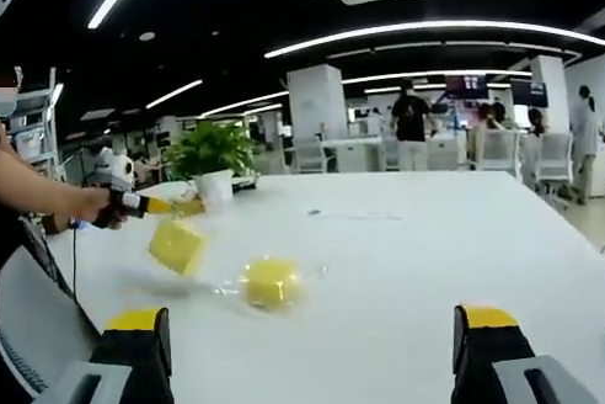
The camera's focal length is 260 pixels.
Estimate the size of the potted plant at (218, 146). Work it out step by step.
Actual span: about 26.2 cm
Opposite edges: (193, 179), (236, 124)
Span in pixels = sqrt((236 - 193)^2 + (179 - 124)^2) = 70 px
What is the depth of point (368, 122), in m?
5.566
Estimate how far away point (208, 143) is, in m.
0.880
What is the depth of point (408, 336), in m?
0.249
